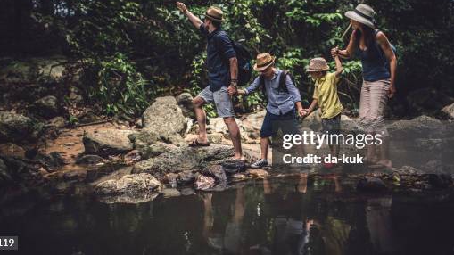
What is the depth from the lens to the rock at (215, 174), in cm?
501.6
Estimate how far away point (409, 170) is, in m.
4.879
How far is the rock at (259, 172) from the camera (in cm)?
529.7
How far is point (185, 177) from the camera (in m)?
4.980
